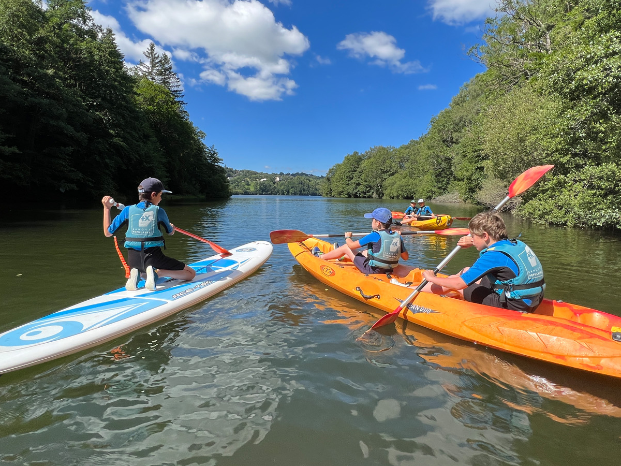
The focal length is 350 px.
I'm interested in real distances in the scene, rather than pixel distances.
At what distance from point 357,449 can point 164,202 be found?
33967 millimetres

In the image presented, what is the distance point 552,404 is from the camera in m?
3.20

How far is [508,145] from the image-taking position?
20.1 meters

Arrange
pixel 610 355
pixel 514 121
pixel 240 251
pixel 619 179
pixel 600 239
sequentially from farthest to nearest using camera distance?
pixel 514 121 → pixel 600 239 → pixel 619 179 → pixel 240 251 → pixel 610 355

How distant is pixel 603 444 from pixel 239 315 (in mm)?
4167

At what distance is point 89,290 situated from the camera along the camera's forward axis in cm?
596

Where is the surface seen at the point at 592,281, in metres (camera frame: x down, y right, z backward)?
(1.01, 5.87, -7.39)

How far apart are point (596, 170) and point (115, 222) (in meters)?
12.7

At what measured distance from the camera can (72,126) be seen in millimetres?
24649

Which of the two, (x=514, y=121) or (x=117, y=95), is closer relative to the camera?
(x=514, y=121)

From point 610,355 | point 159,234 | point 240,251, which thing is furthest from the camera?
point 240,251

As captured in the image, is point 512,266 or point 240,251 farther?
point 240,251

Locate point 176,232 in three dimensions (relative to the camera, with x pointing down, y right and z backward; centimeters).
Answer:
(-2, -521, -1323)

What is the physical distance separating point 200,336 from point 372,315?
2583mm

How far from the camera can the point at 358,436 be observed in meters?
2.72

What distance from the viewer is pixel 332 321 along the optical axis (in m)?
5.12

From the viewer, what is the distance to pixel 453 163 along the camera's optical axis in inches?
1903

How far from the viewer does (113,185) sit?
29.3 meters

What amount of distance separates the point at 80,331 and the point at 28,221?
47.4 feet

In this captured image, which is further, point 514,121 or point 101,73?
point 101,73

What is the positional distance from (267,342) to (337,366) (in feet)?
3.25

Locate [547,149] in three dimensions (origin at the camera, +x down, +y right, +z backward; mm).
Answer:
(-3462, 9884, -14763)

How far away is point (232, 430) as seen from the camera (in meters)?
2.75
